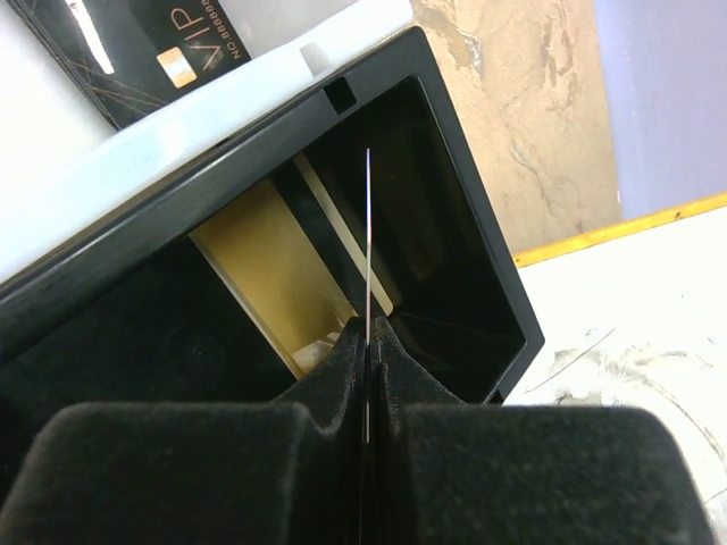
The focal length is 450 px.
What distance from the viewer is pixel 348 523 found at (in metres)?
0.07

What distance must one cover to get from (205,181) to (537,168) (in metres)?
0.25

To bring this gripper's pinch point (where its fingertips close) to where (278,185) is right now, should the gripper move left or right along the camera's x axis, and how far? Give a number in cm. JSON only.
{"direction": "left", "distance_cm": 3.5}

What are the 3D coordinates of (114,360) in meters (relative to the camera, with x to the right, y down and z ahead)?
(-0.086, 0.027, 0.147)

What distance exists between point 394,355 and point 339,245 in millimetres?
95

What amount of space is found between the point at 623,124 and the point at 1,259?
399 mm

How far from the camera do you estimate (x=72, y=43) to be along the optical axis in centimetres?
12.8

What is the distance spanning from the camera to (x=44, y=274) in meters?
0.07

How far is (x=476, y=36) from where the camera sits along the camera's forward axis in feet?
0.80

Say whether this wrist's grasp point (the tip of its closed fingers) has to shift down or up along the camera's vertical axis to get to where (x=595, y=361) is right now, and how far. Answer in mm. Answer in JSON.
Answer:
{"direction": "down", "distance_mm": 26}

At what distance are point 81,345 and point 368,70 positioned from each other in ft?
0.40

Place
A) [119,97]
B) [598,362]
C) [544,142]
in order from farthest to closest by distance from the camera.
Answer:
[544,142], [598,362], [119,97]

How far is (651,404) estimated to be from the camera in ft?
0.77

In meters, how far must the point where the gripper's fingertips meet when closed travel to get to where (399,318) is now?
0.06

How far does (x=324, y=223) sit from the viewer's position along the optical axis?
188 mm

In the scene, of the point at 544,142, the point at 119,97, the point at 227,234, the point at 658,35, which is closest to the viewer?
the point at 119,97

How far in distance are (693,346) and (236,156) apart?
0.24 m

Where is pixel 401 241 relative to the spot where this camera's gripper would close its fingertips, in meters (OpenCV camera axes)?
(0.013, -0.030, 0.025)

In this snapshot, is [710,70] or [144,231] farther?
[710,70]

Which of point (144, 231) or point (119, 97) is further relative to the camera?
point (119, 97)

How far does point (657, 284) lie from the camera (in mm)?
212

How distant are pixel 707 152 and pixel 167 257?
38.0cm

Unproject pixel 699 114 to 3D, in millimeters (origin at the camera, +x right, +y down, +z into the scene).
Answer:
(242, -121, 325)

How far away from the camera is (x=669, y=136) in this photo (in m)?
0.35

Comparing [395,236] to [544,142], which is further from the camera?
[544,142]

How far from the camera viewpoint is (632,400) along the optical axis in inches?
9.18

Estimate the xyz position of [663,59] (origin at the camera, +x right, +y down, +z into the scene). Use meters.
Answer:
(0.216, -0.162, 0.325)
